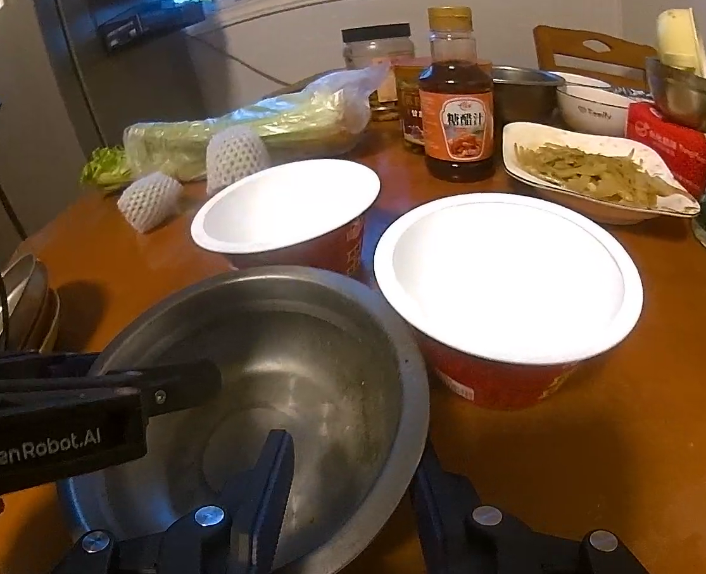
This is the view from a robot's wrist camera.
<question>Check which of the spot at column 477, row 374 and the spot at column 587, row 127 is farther from the camera.</question>
<answer>That would be the spot at column 587, row 127.</answer>
<question>Check which of the spot at column 350, row 197 and the spot at column 420, row 432 is farther from the camera.</question>
<answer>That would be the spot at column 350, row 197.</answer>
<question>Check which of the spot at column 478, row 264 and the spot at column 245, row 73 is farther from the camera.</question>
<answer>That would be the spot at column 245, row 73.</answer>
